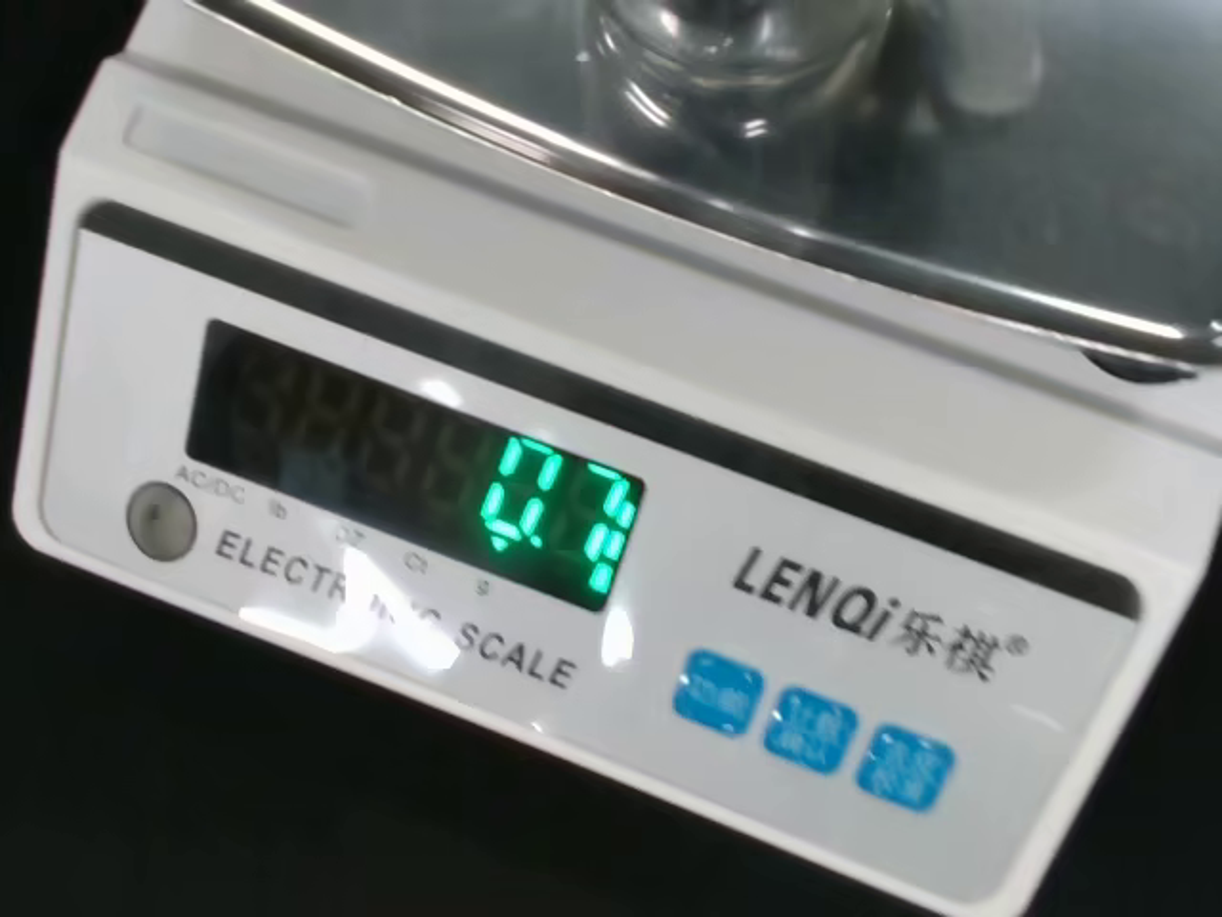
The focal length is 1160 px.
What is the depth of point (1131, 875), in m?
0.221
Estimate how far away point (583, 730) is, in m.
0.199
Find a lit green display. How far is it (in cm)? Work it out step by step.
Position in the image: (556, 520)
Endpoints: (196, 388), (624, 548)
Apparent size = sqrt((624 - 196)^2 + (548 - 388)^2) = 457 px
Real size: about 7.6 cm
Distance = focal length * real size / apparent size = 1160 * 7.6 / 457 = 19.3 cm
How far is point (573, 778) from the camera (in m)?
0.221
